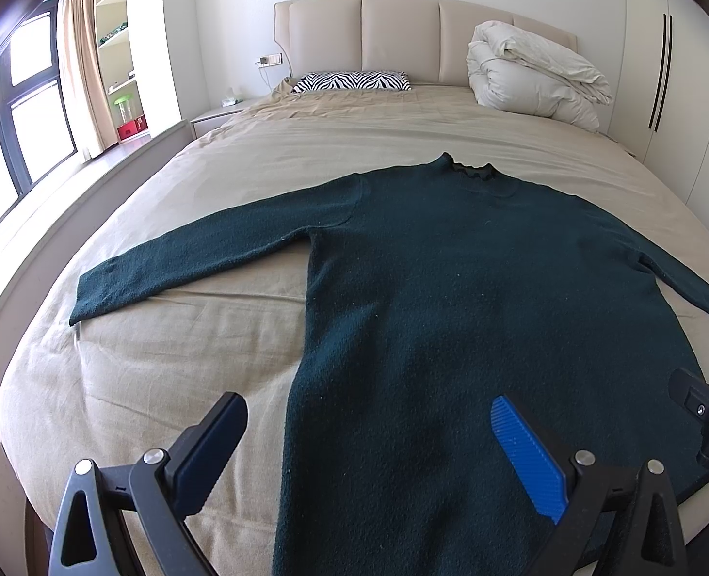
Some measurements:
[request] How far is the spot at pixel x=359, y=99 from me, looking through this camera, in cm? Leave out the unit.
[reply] 102.2
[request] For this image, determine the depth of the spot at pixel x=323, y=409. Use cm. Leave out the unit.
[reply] 19.8
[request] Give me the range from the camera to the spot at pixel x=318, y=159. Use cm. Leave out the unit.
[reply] 52.8
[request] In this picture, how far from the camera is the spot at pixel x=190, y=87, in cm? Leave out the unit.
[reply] 145.9
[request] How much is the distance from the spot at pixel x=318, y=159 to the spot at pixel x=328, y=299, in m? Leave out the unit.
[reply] 0.366
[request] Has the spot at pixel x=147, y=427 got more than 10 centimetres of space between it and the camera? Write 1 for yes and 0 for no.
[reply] 1
